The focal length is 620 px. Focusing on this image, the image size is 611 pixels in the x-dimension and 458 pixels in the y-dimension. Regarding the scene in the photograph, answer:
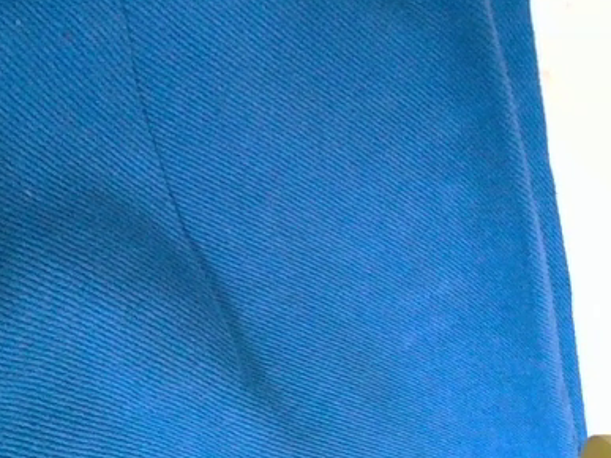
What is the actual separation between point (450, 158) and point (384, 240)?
0.112 feet

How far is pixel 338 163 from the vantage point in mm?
186

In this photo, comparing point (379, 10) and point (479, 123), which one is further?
point (479, 123)

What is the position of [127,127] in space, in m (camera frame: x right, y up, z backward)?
(-0.045, 0.026, -0.154)

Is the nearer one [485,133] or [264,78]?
[264,78]

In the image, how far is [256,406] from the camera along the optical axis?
182 millimetres

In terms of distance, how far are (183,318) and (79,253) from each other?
34mm

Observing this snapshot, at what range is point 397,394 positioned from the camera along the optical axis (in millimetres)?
212

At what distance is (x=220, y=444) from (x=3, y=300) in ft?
0.24

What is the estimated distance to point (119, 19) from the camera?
14.9 centimetres

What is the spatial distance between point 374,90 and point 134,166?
0.07 metres

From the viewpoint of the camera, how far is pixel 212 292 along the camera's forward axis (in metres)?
0.17

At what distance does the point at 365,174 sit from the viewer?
0.19m

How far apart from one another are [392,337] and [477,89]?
3.31 inches

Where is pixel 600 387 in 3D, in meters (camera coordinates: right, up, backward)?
(0.138, -0.075, -0.299)

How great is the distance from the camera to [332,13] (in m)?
0.18

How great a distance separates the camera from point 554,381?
0.24 metres

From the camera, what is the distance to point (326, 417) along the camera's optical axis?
0.20m

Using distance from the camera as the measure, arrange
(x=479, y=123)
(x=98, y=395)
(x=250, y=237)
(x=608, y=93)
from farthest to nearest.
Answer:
(x=608, y=93) > (x=479, y=123) > (x=250, y=237) > (x=98, y=395)

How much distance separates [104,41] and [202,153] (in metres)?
0.04

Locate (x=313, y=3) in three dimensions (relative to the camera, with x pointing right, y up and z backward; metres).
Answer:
(0.002, 0.062, -0.173)

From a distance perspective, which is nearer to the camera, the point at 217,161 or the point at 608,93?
the point at 217,161

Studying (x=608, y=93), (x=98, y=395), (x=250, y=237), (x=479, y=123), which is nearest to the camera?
(x=98, y=395)
